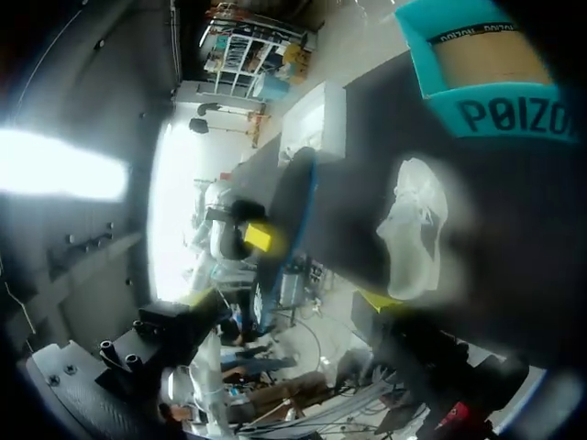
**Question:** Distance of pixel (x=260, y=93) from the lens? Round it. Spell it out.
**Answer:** Three hundred twenty-two centimetres

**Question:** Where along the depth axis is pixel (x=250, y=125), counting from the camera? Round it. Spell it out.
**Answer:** Four hundred sixty-six centimetres

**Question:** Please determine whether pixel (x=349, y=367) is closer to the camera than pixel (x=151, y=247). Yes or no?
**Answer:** Yes

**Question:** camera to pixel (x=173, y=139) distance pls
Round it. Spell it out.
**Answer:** Three hundred ninety-eight centimetres

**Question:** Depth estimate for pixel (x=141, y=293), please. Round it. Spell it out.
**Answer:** Three hundred ninety-four centimetres

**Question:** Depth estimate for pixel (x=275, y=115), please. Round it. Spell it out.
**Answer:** Three hundred sixty-nine centimetres

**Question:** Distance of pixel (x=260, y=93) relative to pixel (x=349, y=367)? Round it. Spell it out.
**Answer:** Four hundred twenty-seven centimetres

